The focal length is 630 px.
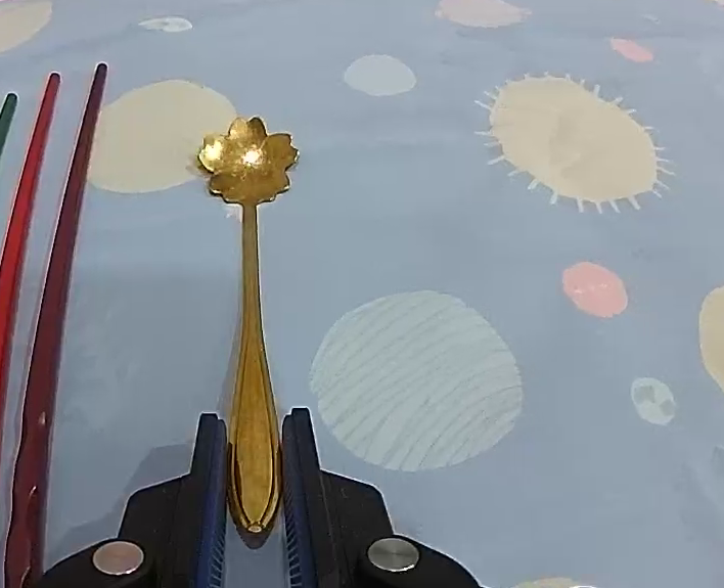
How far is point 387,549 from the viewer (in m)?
0.080

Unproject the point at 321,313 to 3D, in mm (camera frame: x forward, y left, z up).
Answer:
(156, 10, -5)

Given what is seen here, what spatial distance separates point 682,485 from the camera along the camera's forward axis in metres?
0.134

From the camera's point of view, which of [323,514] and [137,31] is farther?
[137,31]

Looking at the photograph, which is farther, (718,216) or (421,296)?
(718,216)

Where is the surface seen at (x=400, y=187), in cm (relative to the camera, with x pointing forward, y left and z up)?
(18.4, -1.2, 3.1)

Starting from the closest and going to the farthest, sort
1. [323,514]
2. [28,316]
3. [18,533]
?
[323,514] < [18,533] < [28,316]

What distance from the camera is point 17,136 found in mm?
188

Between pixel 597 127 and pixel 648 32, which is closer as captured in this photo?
pixel 597 127

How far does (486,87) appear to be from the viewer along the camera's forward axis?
0.714 feet

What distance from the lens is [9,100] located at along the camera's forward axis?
0.196 metres

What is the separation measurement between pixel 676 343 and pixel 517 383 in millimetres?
51

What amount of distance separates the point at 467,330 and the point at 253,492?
0.066m

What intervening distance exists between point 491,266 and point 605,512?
7.1 centimetres

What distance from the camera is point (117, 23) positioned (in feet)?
0.767

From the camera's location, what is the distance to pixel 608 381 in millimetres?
150

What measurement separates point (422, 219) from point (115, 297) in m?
0.086

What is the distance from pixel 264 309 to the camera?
6.13 inches

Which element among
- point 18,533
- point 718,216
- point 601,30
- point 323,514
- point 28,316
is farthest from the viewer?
point 601,30

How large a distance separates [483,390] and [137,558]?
0.309ft

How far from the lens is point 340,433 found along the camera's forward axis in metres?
0.138

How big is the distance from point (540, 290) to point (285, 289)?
0.067 m

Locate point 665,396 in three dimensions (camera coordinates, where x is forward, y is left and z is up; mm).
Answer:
(149, -79, -26)
